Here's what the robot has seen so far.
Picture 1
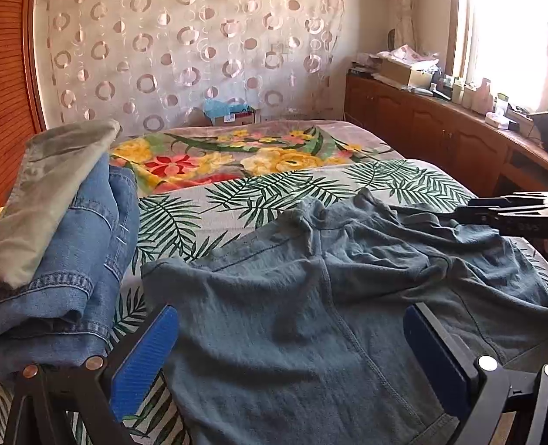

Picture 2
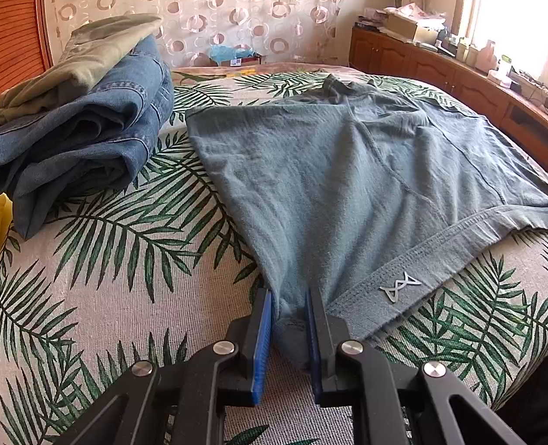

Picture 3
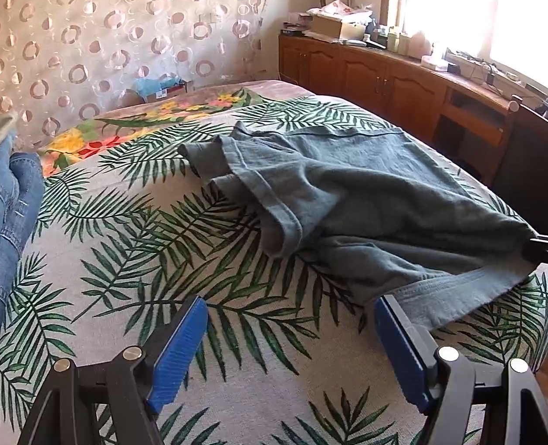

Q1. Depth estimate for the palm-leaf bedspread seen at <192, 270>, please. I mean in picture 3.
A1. 18.2cm

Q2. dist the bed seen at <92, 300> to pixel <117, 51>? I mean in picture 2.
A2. 18.9cm

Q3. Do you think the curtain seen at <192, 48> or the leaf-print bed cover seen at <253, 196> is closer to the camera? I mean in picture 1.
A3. The leaf-print bed cover

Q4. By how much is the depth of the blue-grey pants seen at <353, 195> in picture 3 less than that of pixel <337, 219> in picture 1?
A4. 8.9cm

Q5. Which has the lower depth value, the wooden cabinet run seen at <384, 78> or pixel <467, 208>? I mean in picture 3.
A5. Pixel <467, 208>

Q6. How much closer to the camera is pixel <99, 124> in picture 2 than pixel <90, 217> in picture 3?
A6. 7.2cm

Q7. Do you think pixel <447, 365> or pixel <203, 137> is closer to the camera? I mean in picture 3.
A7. Pixel <447, 365>

